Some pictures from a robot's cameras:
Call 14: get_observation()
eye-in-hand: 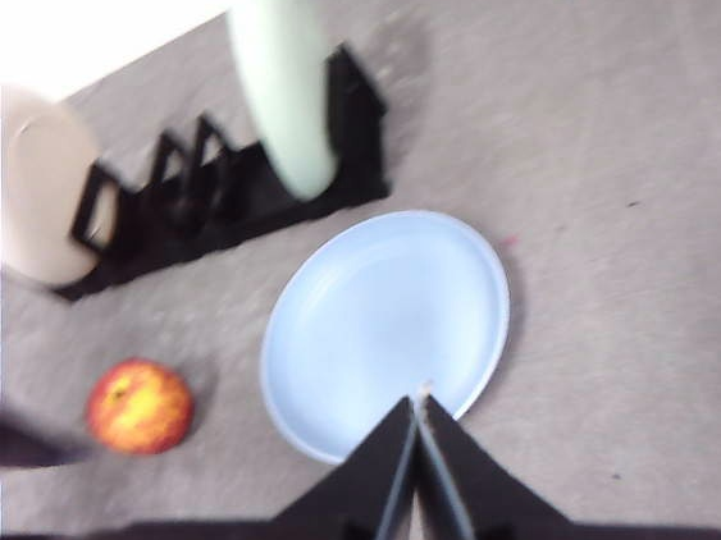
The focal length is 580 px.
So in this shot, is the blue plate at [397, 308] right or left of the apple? right
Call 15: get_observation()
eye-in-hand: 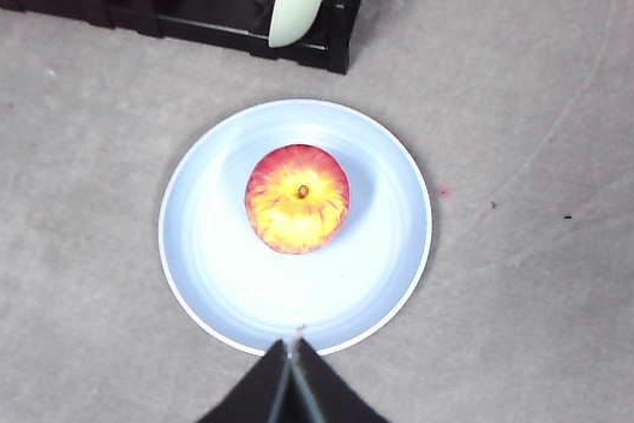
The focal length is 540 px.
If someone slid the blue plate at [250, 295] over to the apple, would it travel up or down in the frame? up
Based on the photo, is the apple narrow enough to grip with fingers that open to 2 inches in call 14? no
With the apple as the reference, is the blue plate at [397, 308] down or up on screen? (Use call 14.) up
